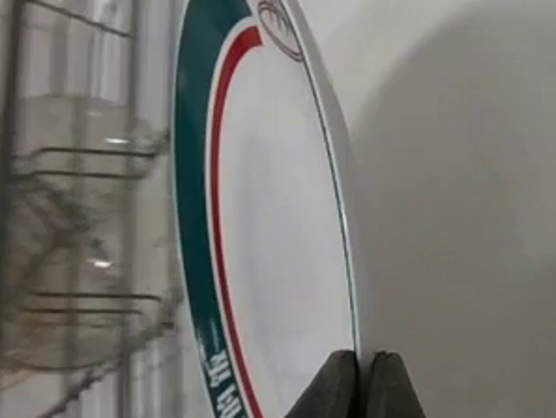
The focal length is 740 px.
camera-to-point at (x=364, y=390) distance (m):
0.122
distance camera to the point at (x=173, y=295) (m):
0.404
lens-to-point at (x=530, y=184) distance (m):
0.199
